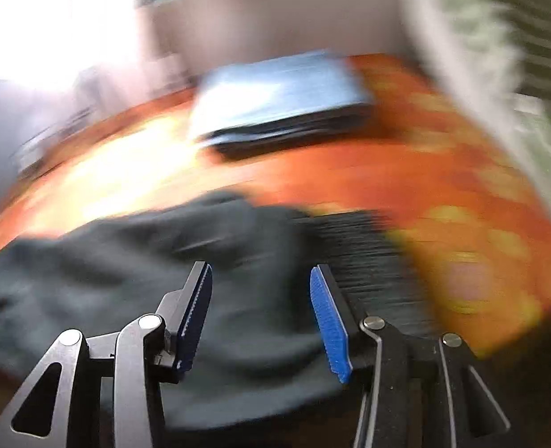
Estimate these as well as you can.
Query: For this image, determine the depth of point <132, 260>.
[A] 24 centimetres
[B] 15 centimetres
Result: [A] 24 centimetres
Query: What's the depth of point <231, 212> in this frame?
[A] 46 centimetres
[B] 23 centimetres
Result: [B] 23 centimetres
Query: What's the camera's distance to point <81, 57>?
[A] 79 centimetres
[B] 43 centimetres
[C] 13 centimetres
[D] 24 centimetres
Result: [B] 43 centimetres
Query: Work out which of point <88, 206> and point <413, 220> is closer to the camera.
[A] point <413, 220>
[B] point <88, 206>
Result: [A] point <413, 220>
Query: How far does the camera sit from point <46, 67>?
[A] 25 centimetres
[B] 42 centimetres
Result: [B] 42 centimetres
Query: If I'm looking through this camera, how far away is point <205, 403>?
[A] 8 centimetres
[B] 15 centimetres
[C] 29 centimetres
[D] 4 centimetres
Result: [B] 15 centimetres
